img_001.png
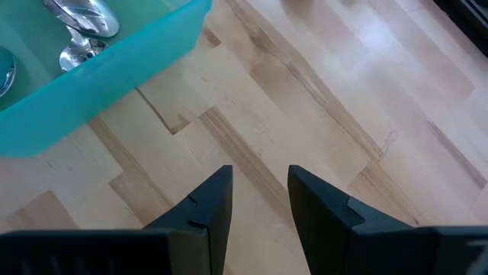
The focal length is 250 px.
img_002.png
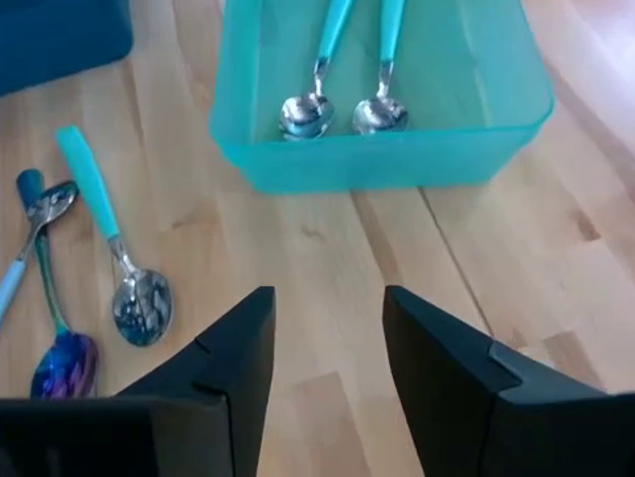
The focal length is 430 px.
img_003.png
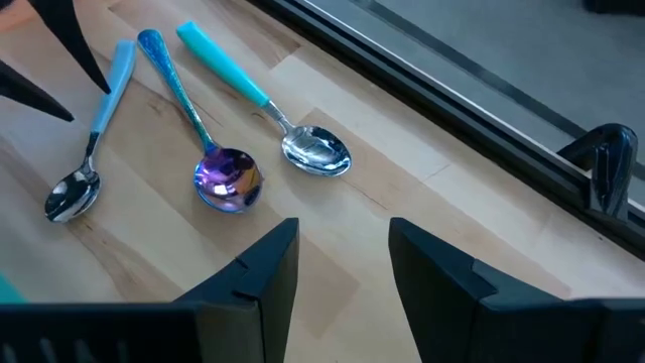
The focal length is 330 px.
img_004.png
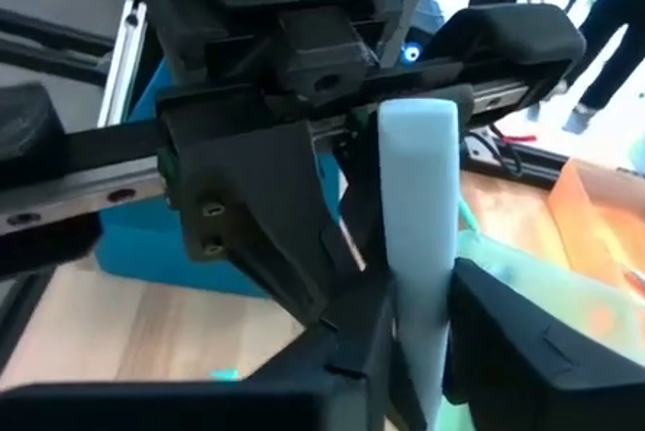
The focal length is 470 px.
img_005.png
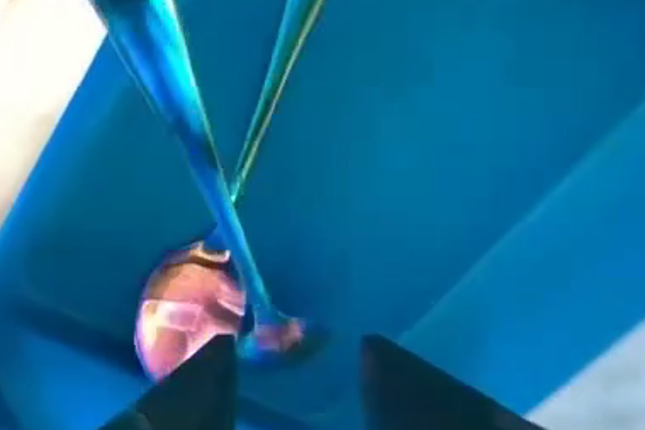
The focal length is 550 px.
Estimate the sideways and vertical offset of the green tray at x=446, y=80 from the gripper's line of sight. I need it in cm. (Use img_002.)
9.8 cm right, 5.3 cm up

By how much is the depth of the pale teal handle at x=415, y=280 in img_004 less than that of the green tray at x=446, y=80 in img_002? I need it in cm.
22.0 cm

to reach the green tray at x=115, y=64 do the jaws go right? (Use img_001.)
no

